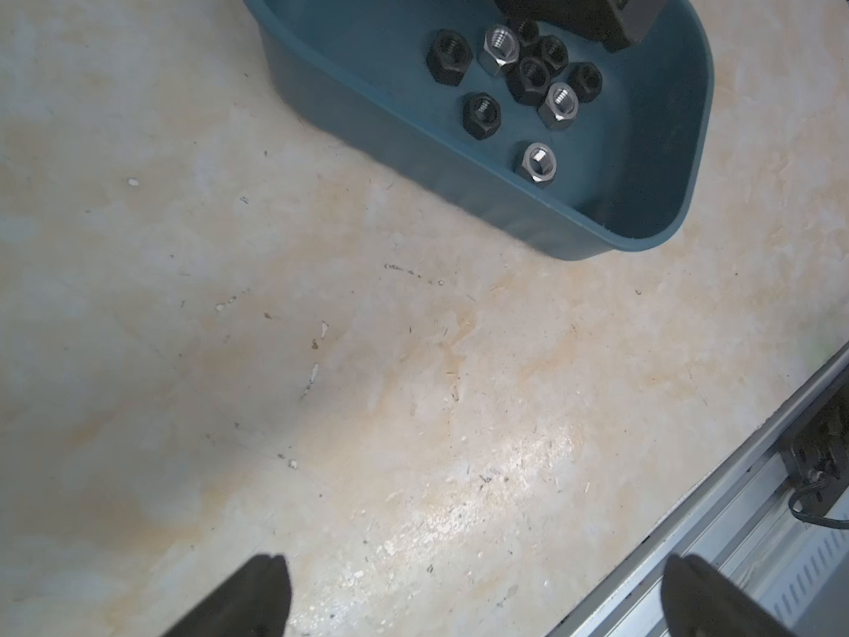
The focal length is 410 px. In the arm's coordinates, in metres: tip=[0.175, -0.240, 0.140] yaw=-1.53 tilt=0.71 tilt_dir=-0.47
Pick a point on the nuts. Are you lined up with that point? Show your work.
Nuts: pixel (529, 76)
Spot straight below the gripper: (368, 472)
Gap right in the image ≈ 0.093 m
Gap up in the image ≈ 0.228 m
Image right, in the arm's axes = (cos(yaw), sin(yaw)) = (cos(-1.53), sin(-1.53)) = (0.041, -0.999)
Image up, in the arm's axes = (-sin(yaw), cos(yaw)) = (0.999, 0.041)
Move = gap right × image right + gap up × image up = 0.093 × (0.041, -0.999) + 0.228 × (0.999, 0.041) = (0.232, -0.084) m
New position = tip + move = (0.175, -0.240) + (0.232, -0.084) = (0.407, -0.324) m
Distance to move = √(0.232² + (-0.084)²) = 0.247 m
Lined up (within 0.02 m)? 0.247 ≥ 0.02, so no
